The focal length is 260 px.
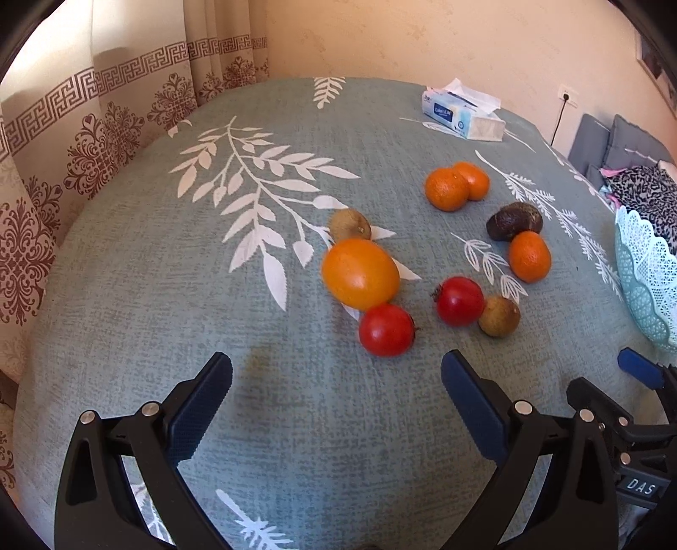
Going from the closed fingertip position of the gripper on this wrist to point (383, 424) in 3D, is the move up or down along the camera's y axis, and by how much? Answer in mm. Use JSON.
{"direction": "down", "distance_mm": 34}

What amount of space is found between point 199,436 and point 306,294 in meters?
0.101

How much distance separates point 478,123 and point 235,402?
432 millimetres

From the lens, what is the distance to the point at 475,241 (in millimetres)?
187

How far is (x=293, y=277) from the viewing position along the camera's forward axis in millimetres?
162

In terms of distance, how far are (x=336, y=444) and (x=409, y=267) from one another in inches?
4.67

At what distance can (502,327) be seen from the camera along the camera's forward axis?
12.7 centimetres

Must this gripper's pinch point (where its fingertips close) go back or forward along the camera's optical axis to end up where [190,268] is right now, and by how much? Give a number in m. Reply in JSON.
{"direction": "forward", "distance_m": 0.033}

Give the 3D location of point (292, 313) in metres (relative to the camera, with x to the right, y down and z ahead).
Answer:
(-0.025, 0.019, 0.146)

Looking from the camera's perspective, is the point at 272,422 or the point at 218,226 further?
the point at 218,226

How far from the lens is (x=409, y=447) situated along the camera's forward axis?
10.1 cm

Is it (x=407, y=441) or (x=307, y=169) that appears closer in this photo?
(x=407, y=441)

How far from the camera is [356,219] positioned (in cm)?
16.5

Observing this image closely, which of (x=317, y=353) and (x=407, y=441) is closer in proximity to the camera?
(x=407, y=441)

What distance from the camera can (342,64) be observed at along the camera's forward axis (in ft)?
2.667

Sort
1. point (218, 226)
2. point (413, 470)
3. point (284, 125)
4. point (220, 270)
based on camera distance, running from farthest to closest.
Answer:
point (284, 125)
point (218, 226)
point (220, 270)
point (413, 470)

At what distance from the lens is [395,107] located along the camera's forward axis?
37.4 cm

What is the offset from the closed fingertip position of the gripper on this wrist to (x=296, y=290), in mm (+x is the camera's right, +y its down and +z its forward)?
(-23, -29, 26)

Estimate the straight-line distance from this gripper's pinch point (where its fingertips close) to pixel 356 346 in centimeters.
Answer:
1.2

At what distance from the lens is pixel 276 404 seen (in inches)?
4.49

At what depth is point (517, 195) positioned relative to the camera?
235mm

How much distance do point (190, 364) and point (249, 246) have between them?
3.62 inches

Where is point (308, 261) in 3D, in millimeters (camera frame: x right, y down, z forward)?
(-18, -12, 171)

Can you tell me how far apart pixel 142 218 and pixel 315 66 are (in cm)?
104.4

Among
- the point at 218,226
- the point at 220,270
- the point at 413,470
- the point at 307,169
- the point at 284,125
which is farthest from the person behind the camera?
the point at 284,125

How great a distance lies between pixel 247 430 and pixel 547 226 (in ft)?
1.037

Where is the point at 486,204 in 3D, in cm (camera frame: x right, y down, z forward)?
(14.9, -7.4, 21.9)
